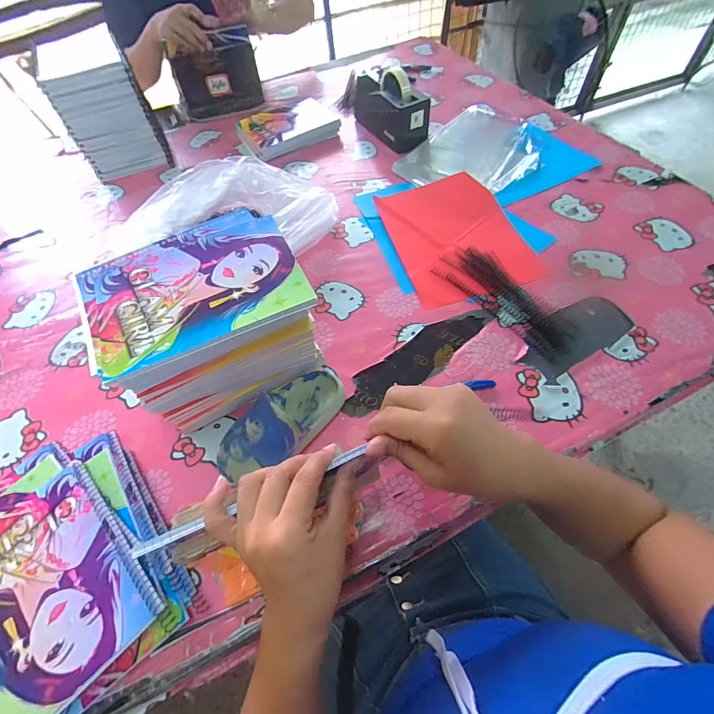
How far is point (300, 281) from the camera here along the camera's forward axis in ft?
1.17

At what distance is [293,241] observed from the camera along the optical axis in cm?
56.9

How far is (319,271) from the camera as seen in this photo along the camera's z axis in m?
0.61

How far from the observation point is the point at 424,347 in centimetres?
51.7

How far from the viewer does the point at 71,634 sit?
32.5 centimetres

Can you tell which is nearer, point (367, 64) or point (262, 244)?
point (262, 244)

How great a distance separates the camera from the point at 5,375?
0.54 meters

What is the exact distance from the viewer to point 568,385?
0.47m

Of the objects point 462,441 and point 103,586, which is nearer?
point 462,441

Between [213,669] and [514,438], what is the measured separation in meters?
0.41

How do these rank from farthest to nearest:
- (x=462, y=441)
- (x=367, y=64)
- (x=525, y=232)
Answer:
1. (x=367, y=64)
2. (x=525, y=232)
3. (x=462, y=441)

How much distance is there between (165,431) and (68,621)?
0.672ft

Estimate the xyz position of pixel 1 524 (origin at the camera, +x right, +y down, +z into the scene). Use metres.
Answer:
(-0.372, 0.175, 0.379)

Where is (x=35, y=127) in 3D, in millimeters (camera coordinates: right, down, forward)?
(-1178, -841, 1329)

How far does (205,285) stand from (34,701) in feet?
1.25

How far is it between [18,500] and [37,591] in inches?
4.15

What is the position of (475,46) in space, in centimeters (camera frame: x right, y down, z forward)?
(62.6, -164.5, 192.0)

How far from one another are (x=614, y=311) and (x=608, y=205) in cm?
25.6

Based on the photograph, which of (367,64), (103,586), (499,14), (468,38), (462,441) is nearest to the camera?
(462,441)

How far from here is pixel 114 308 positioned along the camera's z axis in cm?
35.5

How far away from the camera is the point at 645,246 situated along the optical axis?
0.60 metres

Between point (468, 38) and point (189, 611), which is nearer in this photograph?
point (189, 611)

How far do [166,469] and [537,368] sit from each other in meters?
0.49
